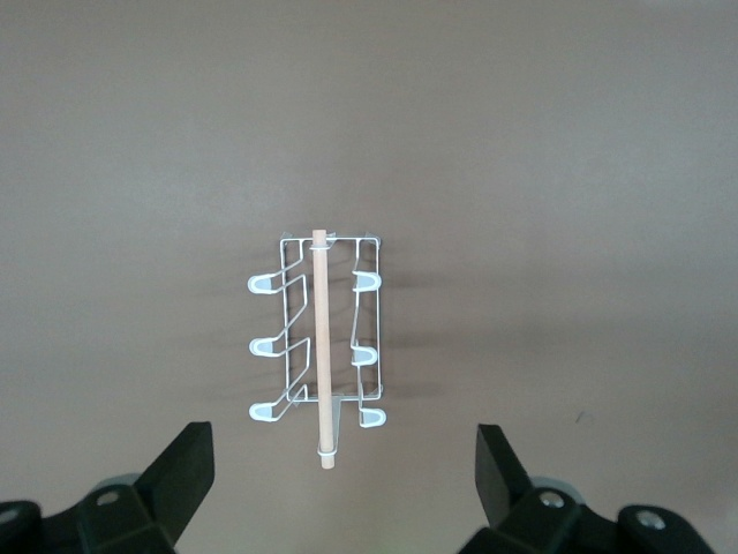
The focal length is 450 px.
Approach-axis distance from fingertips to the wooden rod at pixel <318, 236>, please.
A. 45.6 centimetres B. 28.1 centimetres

B. 28.1 centimetres

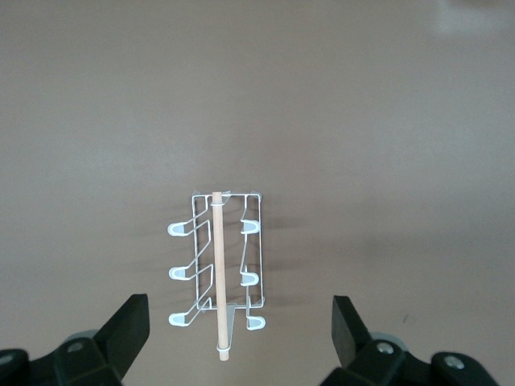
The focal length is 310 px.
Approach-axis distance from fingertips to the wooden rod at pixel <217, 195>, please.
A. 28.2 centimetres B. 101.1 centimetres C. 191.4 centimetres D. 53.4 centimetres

A. 28.2 centimetres

